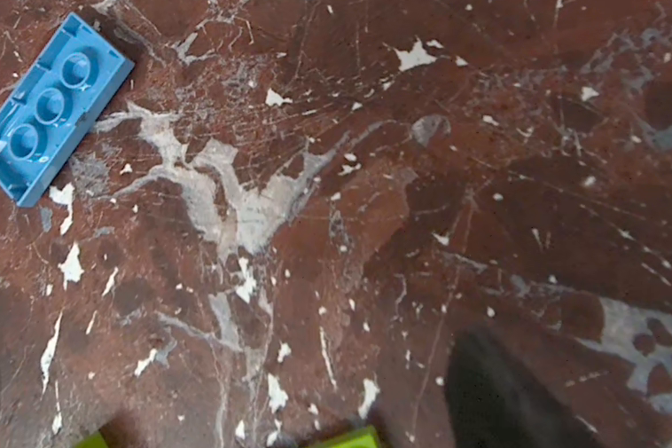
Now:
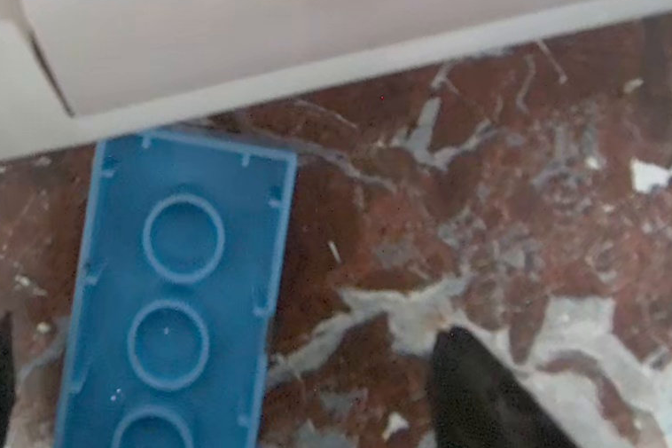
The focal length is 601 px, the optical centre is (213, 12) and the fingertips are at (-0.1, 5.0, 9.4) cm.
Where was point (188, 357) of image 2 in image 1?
[55, 113]
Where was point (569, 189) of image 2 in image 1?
[236, 92]
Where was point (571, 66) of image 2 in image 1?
[257, 38]
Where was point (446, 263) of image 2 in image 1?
[173, 106]
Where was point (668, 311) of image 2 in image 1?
[260, 164]
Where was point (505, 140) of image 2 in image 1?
[217, 60]
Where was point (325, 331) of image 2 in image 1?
[115, 117]
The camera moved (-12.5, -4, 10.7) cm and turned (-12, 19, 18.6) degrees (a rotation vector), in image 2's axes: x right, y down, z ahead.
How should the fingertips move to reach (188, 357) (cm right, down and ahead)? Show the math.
Match in image 1: (55, 113)
Lens distortion: small
Without the rotation = (55, 113) rotated by (12, -19, -18.6) degrees = (-150, 78)
Shift in x = -150 - 188 = -338 px
Pixels from centre = -150 - 213 = -363 px
Depth = (focal length * move right - pixels from centre * move ahead) / shift = (601 * (-12.5) - (-363) * 10.7) / (-338) = (-7512.5 - (-3884.1)) / (-338) = -3628.4 / (-338) = 10.7 cm
Right of the camera ~ -0.4 cm
Down from the camera ~ 5.8 cm
From the fingertips = (right, down, depth) - fingertips = (-0.4, 5.8, 10.7) - (-0.1, 5.0, 9.4) = (-0.3, 0.8, 1.3) cm
Between the fingers? maybe
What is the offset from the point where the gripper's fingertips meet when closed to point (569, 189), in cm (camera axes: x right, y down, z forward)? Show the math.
Match in image 1: (236, 92)
Lens distortion: small
Without the rotation = (236, 92) rotated by (12, -19, -18.6) degrees = (40, -11)
Shift in x = 40 - 569 = -529 px
Pixels from centre = 40 - 213 = -173 px
Depth = (focal length * move right - pixels from centre * move ahead) / shift = (601 * (-12.5) - (-173) * 10.7) / (-529) = (-7512.5 - (-1851.1)) / (-529) = -5661.4 / (-529) = 10.7 cm
Right of the camera ~ 6.4 cm
Down from the camera ~ 3.0 cm
From the fingertips = (right, down, depth) - fingertips = (6.4, 3.0, 10.7) - (-0.1, 5.0, 9.4) = (6.5, -2.0, 1.3) cm
Between the fingers? no
